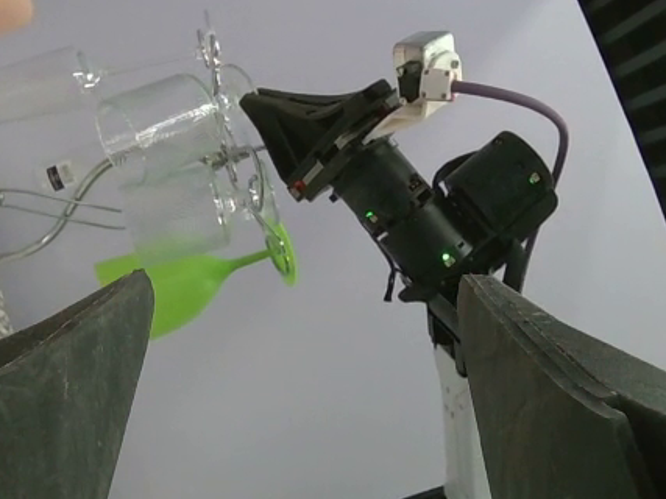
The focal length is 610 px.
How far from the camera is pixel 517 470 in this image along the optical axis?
4.25 inches

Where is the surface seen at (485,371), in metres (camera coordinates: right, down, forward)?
(0.031, 0.025, 0.126)

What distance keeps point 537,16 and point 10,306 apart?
87.3 cm

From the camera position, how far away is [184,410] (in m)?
0.85

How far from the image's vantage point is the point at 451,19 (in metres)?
0.92

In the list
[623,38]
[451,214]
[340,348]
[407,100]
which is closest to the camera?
[407,100]

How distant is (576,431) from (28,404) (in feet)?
0.25

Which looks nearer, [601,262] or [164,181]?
[164,181]

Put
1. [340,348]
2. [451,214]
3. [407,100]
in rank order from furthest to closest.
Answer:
[340,348], [451,214], [407,100]

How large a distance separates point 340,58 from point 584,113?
382mm

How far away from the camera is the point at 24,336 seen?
10.2cm

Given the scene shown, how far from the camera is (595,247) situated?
2.982 feet

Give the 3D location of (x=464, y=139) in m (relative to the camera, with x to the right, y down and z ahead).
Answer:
(0.191, -0.161, 0.882)

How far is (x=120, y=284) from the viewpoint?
5.24 inches

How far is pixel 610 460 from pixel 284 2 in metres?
0.93

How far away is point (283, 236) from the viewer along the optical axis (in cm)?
56.9

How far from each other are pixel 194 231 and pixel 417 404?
51.9 centimetres

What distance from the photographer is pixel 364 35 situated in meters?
0.91

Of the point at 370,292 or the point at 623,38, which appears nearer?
the point at 370,292

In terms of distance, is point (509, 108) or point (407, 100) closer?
point (407, 100)

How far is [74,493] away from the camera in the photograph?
0.10 meters

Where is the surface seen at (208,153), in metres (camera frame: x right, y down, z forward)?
(-0.097, -0.075, 0.471)

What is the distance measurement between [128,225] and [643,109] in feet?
7.85
